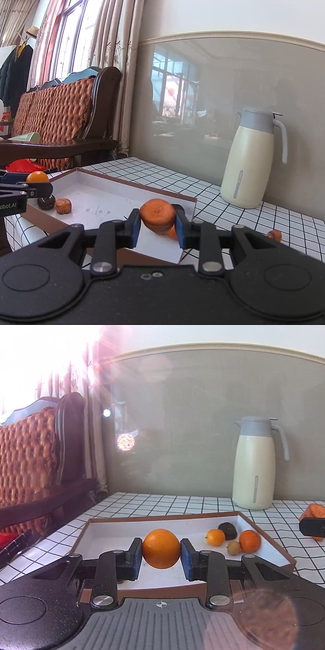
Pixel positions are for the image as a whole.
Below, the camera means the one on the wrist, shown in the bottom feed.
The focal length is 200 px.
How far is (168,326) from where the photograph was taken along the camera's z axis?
602mm

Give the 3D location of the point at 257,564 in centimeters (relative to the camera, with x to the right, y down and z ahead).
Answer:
(4.7, 3.7, 8.5)

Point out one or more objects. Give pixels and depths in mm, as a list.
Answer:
- wicker chair [16, 460]: 650 mm
- small brown fruit [234, 547]: 327 mm
- shallow brown box [232, 519]: 423 mm
- tangerine [250, 541]: 323 mm
- cream thermos jug [255, 463]: 514 mm
- checked table [161, 503]: 628 mm

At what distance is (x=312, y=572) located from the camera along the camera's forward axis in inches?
9.81

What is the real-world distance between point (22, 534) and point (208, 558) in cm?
69.7

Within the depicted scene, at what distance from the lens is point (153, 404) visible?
68.8 centimetres

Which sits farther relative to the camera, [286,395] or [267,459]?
[286,395]

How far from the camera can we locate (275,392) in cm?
56.3

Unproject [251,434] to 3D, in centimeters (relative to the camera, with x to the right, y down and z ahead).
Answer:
(25.1, -15.1, 51.1)

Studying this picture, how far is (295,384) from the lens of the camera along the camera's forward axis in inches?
20.91

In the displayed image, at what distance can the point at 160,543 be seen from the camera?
135 millimetres

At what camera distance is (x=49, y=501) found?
0.49 meters

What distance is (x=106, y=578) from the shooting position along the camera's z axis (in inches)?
2.95

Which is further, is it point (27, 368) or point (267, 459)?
point (27, 368)

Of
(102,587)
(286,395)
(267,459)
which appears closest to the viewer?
(102,587)

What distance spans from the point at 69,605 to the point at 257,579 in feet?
0.24

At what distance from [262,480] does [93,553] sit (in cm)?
47.3

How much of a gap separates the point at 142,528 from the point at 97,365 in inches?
26.24
